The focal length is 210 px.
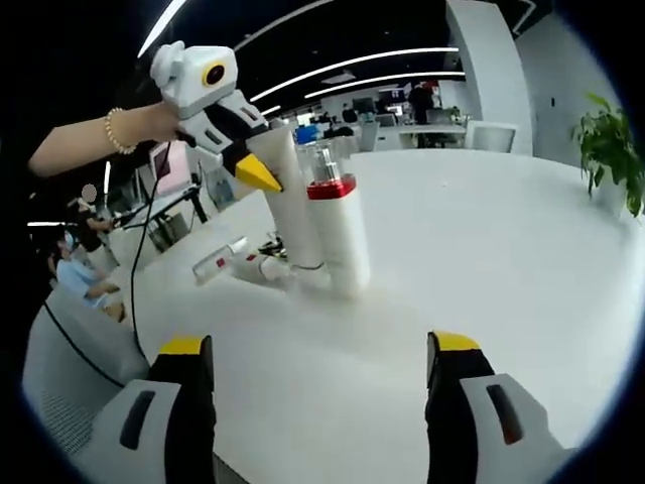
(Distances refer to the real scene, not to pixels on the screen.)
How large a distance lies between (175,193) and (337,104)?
16.192 ft

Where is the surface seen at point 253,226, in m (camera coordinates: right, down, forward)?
(-0.163, -0.043, 0.510)

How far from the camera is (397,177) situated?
1.838ft

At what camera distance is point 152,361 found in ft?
0.642

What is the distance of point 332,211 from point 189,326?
25.5 cm

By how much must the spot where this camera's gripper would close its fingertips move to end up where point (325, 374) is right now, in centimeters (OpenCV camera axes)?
(-0.6, 5.9, 3.5)

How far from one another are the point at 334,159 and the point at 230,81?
143 millimetres

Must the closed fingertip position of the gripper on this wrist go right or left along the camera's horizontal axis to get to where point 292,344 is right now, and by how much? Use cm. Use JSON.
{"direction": "left", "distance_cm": 3.8}

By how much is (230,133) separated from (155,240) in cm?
155.4

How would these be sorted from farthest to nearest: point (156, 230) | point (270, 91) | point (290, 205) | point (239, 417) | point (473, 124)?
point (270, 91), point (156, 230), point (473, 124), point (290, 205), point (239, 417)

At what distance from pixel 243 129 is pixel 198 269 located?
0.258 metres

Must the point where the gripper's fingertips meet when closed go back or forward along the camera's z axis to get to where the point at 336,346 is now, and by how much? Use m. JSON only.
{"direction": "forward", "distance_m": 0.059}

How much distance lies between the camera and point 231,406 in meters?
0.143

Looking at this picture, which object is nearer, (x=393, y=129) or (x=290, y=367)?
(x=290, y=367)

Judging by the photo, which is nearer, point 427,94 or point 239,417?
point 239,417

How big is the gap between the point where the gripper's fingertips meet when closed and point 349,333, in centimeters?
7.8

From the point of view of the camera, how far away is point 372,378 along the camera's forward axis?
0.486 ft

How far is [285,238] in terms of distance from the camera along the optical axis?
0.795 feet

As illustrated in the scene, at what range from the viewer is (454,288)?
0.200 metres

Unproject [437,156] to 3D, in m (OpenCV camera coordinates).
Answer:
(0.472, -0.347, 0.708)

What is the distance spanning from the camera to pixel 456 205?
352 millimetres

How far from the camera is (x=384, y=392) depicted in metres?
0.134

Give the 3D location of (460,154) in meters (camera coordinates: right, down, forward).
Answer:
(0.579, -0.366, 0.685)

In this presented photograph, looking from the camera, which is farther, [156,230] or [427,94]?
[427,94]

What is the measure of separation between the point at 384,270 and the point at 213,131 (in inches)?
9.96

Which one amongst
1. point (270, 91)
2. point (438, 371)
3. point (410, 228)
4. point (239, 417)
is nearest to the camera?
point (438, 371)

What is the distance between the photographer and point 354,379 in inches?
5.97
